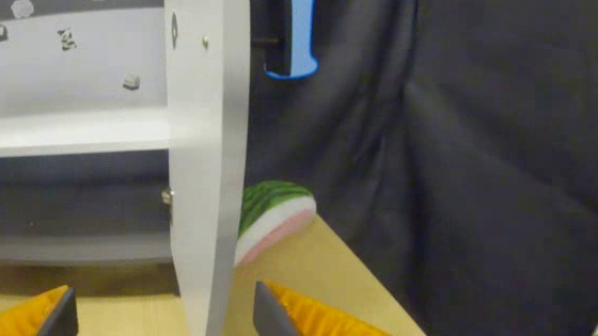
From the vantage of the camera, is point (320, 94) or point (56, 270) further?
point (320, 94)

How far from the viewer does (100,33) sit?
52.1cm

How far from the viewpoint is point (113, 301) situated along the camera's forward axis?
0.517m

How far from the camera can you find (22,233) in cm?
44.6

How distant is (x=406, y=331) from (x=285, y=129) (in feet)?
2.011

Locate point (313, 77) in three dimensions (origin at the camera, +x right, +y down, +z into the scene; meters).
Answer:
(0.048, -0.256, 0.853)

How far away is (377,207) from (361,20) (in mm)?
673

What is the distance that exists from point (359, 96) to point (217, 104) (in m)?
0.806

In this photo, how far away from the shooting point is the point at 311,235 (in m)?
0.847

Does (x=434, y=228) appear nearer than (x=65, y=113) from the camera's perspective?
No

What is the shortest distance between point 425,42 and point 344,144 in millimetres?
435

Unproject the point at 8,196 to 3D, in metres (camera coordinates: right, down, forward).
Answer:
(-0.597, 0.082, 0.522)

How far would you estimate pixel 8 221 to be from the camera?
1.502ft

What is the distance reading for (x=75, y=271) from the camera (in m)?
0.552

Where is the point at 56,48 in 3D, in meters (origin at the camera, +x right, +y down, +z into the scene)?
(-0.442, -0.267, 0.489)

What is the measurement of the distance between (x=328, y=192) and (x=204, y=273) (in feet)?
2.672

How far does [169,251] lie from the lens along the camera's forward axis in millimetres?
519

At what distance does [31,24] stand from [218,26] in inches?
22.50

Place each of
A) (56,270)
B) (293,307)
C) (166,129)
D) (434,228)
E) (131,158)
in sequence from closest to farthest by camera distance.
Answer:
(293,307)
(166,129)
(56,270)
(131,158)
(434,228)

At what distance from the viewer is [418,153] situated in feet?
3.402

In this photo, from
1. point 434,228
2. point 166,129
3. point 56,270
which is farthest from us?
point 434,228

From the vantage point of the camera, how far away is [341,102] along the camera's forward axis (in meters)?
0.916

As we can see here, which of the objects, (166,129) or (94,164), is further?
(94,164)
